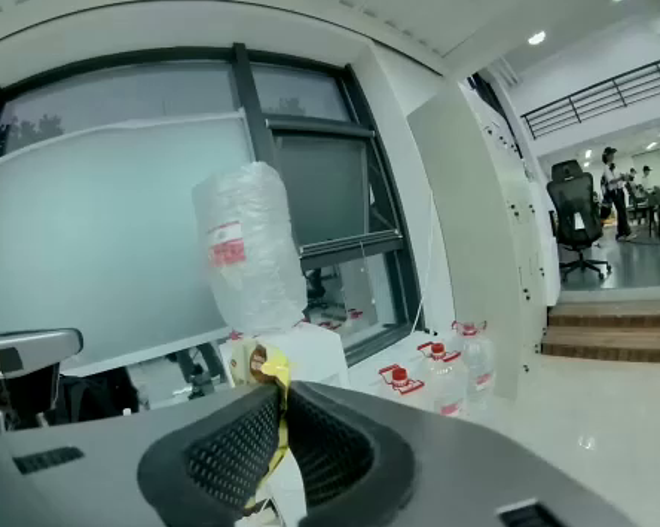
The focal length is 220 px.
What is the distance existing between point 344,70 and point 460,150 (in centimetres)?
134.9

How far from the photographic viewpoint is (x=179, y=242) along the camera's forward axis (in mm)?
964

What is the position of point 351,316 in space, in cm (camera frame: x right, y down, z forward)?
(18.7, 44.8, 188.5)

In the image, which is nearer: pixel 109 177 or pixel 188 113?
pixel 109 177

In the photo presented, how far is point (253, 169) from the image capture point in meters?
0.54

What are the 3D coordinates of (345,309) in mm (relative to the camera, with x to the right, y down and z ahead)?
(133, 376, 1839)

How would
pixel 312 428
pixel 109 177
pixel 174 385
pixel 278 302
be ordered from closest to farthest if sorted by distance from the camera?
pixel 312 428 → pixel 278 302 → pixel 109 177 → pixel 174 385

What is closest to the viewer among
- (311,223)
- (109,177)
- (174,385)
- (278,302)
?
(278,302)

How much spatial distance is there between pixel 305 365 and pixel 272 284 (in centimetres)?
22.3

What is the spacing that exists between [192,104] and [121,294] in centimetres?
117.0

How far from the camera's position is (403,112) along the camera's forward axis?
1.49 m

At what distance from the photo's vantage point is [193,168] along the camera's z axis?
1021mm

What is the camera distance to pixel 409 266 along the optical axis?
172.2 cm

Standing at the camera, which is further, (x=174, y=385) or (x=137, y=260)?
(x=174, y=385)

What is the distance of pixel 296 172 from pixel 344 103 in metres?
1.02

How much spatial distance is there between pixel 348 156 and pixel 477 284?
1252 millimetres

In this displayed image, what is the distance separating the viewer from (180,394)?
96.9 cm

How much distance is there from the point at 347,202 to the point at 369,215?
255mm

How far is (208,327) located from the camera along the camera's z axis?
1019 millimetres

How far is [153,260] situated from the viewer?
0.89m

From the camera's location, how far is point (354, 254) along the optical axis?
1.44 meters

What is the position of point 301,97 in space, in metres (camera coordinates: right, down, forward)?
(-0.178, -1.322, 1.546)

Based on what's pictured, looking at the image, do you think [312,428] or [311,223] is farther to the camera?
[311,223]
